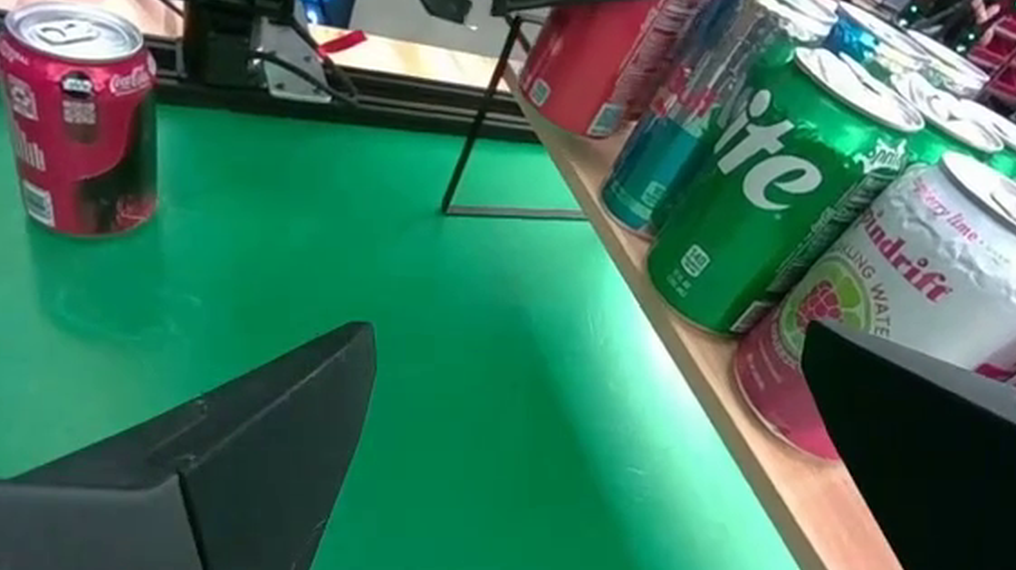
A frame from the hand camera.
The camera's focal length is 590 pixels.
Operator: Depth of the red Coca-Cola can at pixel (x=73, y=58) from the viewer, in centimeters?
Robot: Close to 27.7cm.
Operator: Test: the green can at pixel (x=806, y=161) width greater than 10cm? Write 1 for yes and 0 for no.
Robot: 0
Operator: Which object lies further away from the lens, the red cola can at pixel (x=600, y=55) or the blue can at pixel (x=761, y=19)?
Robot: I think the red cola can.
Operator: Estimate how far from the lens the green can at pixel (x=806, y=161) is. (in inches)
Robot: The camera is 8.4in from the green can at pixel (x=806, y=161).
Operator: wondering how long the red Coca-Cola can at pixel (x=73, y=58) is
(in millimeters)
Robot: close to 125mm
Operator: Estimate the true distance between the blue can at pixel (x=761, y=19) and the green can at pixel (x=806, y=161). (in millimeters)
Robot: roughly 75mm
